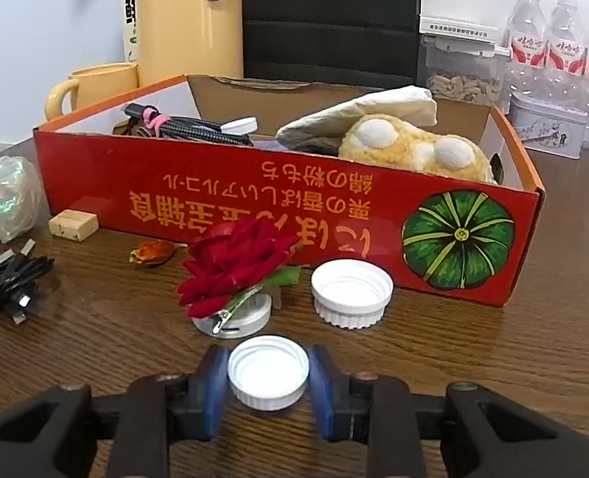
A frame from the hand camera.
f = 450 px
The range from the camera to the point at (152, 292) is 9.4 inches.
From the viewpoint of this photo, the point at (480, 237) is 8.5 inches away.
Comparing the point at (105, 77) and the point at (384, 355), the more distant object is the point at (105, 77).
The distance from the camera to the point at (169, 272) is 10.0 inches.
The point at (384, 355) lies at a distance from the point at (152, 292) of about 5.0 inches.
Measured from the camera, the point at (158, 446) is 2.6 inches away.
